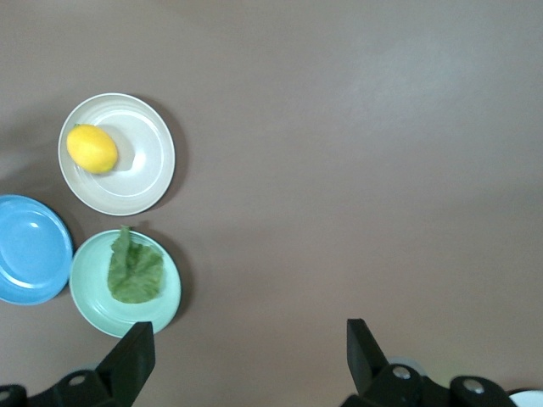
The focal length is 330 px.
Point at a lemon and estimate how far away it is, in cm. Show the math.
Pixel: (92, 149)
Edge pixels: (76, 164), (107, 133)
Size in pixels = √((107 - 76)² + (164 - 133)²) = 44 px
Real size ≈ 6.6 cm
Distance = focal length × real size / size in pixels = 330 × 6.6 / 44 = 49.5 cm
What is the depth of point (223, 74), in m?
0.523
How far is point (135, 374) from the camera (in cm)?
12.8
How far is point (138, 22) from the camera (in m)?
0.521
